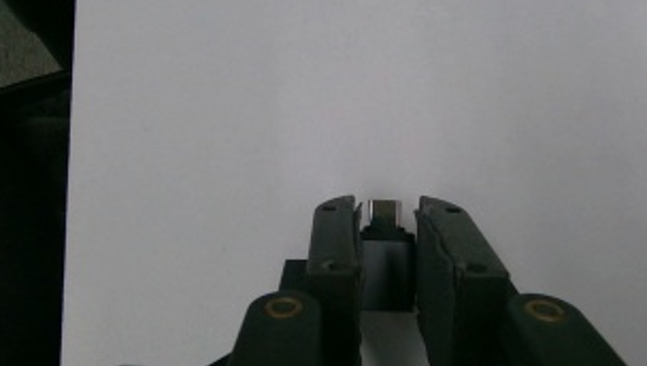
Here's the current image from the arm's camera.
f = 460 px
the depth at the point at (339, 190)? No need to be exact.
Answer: 128 mm
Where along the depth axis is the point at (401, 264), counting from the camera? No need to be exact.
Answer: 90 mm
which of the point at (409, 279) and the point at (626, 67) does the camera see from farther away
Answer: The point at (626, 67)
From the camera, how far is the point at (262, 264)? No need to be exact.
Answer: 124 mm
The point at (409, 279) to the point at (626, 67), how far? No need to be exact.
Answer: 95 mm
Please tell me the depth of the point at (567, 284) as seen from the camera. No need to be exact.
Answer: 113 mm
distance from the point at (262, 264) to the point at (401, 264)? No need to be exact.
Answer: 46 mm
